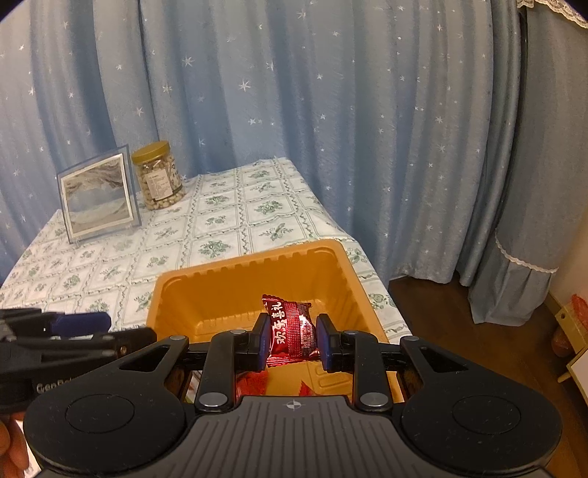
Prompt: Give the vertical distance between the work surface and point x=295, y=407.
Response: 7 inches.

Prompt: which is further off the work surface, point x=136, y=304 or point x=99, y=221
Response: Point x=99, y=221.

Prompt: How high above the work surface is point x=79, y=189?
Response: 5 inches.

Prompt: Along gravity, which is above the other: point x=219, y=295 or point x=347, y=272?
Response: Point x=347, y=272.

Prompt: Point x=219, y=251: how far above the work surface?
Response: 0 inches.

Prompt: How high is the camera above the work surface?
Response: 10 inches.

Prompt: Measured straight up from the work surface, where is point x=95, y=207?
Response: 3 inches.

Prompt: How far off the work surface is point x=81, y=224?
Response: 2 inches.

